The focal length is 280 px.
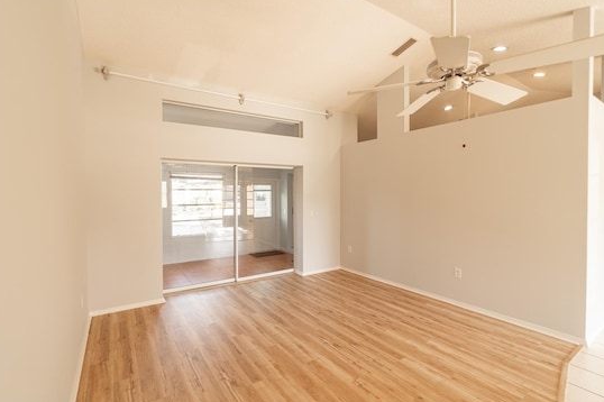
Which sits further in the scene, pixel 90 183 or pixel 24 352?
pixel 90 183

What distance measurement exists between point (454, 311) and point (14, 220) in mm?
4414

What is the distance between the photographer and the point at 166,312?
3655 millimetres

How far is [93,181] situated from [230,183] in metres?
2.00

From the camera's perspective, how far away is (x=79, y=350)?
8.01ft

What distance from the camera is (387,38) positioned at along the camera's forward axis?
3.92m

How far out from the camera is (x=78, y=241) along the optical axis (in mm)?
2590

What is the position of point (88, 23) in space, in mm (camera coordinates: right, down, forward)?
(-2317, -1924, 2891)

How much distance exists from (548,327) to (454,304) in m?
1.00

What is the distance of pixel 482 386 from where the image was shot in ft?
7.69

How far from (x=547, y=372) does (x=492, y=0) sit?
361 centimetres

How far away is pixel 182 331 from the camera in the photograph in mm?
3154

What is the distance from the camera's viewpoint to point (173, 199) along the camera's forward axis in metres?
4.72

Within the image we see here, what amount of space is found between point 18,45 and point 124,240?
3125 millimetres

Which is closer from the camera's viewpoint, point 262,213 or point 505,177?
point 505,177

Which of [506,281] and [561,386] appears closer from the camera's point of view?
[561,386]

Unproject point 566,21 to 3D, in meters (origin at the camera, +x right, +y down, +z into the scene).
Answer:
(2.95, -2.01, 3.22)

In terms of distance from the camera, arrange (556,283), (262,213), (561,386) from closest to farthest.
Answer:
(561,386), (556,283), (262,213)

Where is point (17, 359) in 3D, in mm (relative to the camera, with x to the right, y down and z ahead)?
(-1096, 608, 1041)

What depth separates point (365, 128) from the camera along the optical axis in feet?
24.6

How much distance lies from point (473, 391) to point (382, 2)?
387cm

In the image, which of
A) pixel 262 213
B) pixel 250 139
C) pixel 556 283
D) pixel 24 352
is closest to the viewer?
pixel 24 352

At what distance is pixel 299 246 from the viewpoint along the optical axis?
5.50 metres
